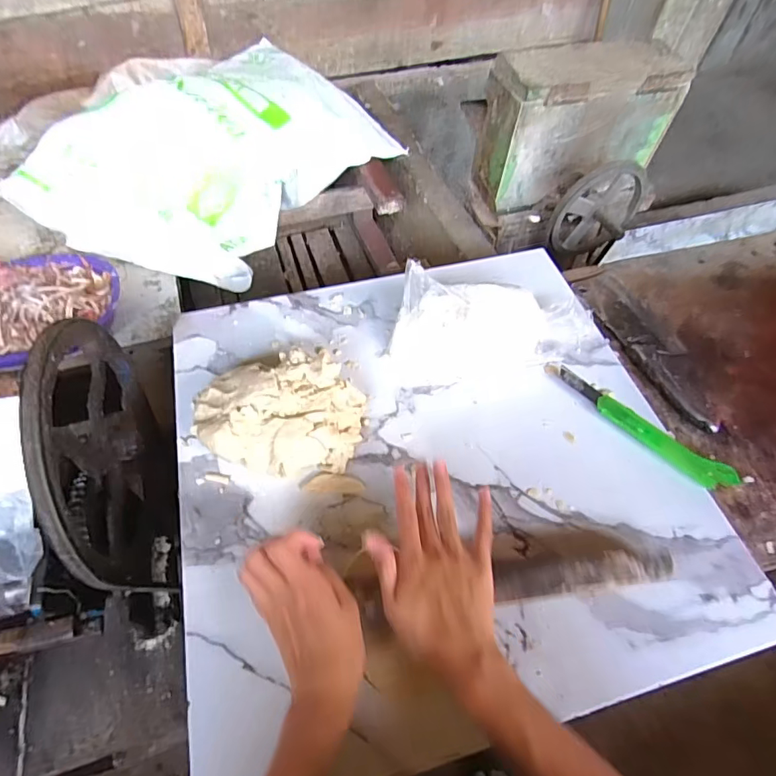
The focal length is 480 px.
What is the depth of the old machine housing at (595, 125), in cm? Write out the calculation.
Opposite edges: (487, 88), (689, 88)
Real size ≈ 39.4 cm
Apparent size = 689 - 487 = 202 px
Depth = focal length · real size / apparent size = 480 · 39.4 / 202 = 93.6 cm
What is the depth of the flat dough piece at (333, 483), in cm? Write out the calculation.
Opposite edges: (301, 486), (365, 486)
Real size ≈ 6.2 cm
Apparent size = 365 - 301 = 64 px
Depth = focal length · real size / apparent size = 480 · 6.2 / 64 = 46.5 cm
